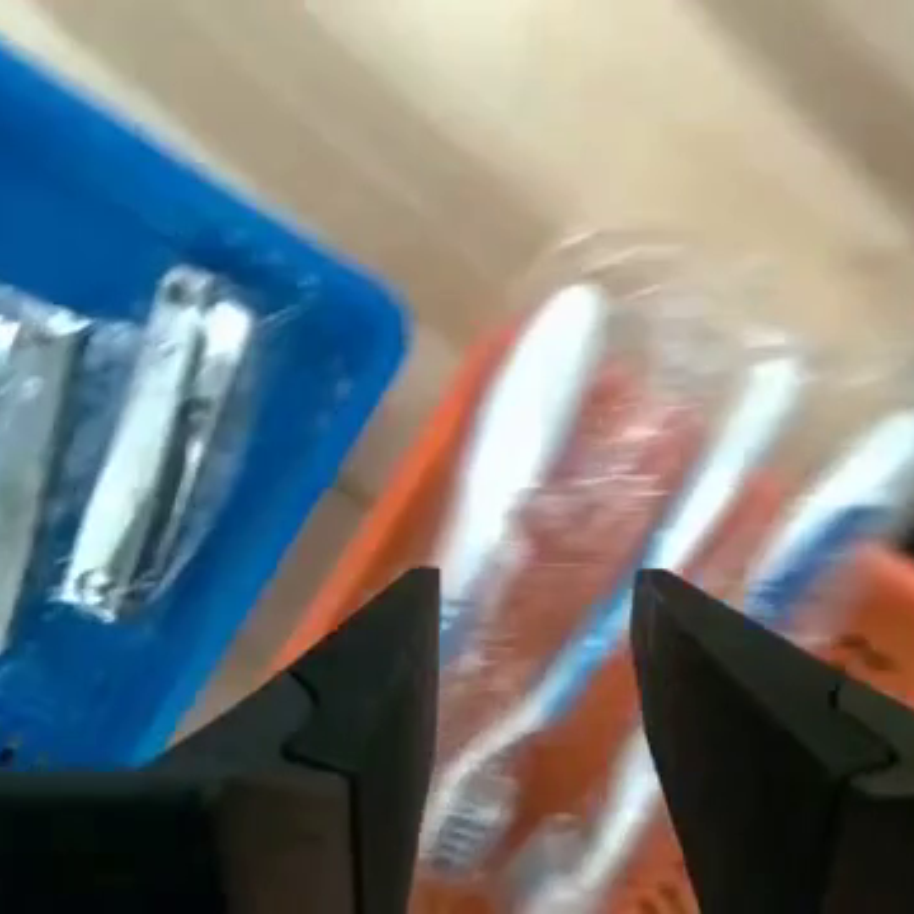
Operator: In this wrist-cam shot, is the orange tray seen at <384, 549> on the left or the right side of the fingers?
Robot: left
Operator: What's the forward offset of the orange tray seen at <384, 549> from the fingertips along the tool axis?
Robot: 0.032 m
